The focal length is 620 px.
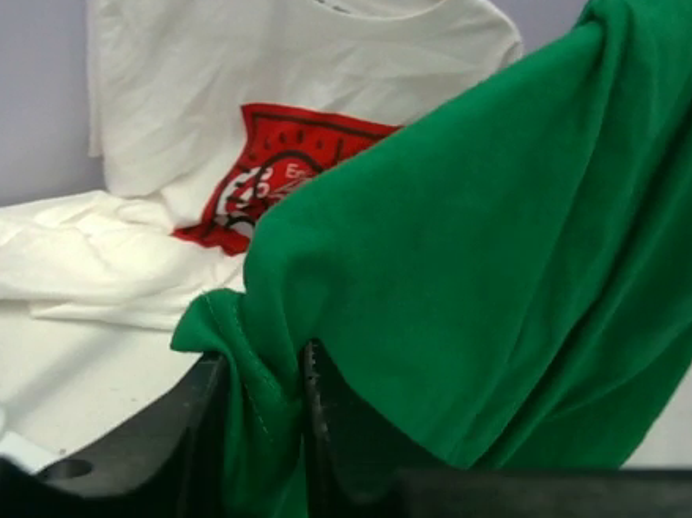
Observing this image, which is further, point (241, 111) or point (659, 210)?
point (241, 111)

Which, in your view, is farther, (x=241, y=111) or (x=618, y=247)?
(x=241, y=111)

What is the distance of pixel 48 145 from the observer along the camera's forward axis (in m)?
0.65

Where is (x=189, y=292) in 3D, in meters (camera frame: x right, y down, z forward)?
(-0.155, 0.033, 0.597)

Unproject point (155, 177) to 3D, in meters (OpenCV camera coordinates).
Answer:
(-0.217, -0.093, 0.686)

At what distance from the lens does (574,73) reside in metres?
0.18

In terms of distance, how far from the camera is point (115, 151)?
0.68m

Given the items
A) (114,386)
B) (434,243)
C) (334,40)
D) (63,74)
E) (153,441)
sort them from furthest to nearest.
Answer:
(63,74) > (334,40) > (114,386) > (434,243) > (153,441)

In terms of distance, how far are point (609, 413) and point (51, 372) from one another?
0.44 metres

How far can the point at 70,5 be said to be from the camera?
60.4 cm

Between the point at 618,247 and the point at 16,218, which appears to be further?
the point at 16,218

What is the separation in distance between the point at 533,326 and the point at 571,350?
0.02 meters

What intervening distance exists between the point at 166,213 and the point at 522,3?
465 mm

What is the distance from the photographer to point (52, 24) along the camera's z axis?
59.5 cm

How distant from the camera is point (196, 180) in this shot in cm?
69.1

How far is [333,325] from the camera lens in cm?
15.7

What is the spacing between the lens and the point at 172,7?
596 millimetres

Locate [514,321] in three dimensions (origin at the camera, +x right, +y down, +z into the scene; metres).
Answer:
(0.052, 0.020, 0.194)

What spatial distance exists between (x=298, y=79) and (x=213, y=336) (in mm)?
511

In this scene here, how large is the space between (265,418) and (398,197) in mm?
65

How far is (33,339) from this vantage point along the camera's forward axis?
526 millimetres

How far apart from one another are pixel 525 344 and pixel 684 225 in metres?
0.07

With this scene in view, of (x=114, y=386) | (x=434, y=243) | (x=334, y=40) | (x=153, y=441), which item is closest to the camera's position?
(x=153, y=441)
